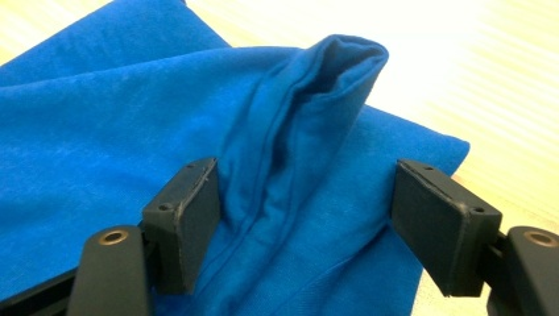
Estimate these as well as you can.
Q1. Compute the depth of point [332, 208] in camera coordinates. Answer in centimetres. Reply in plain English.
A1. About 9.2cm from the camera.

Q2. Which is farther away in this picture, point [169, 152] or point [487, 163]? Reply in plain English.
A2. Point [487, 163] is more distant.

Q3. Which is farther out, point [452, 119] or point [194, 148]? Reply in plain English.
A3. Point [452, 119].

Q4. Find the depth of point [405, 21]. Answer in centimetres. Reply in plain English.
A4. 17.8cm or so.

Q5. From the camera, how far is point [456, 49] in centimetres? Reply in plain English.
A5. Depth: 16.9cm.

